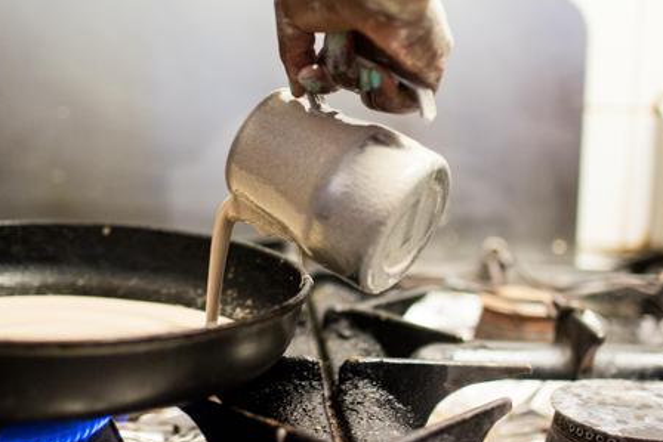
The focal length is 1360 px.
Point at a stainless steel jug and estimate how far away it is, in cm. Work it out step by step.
Position in the image: (338, 187)
Opposite edges: (237, 136), (429, 234)
Span in pixels = √((429 − 237)² + (234 − 136)²) = 216 px
True span ≈ 10.7 cm
Distance = focal length × true span ÷ span in pixels = 1360 × 10.7 ÷ 216 = 67.4 cm
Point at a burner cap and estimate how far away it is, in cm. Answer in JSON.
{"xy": [622, 430], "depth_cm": 72.0}
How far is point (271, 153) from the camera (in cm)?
70.5
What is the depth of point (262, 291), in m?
0.855
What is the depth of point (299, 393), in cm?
75.4
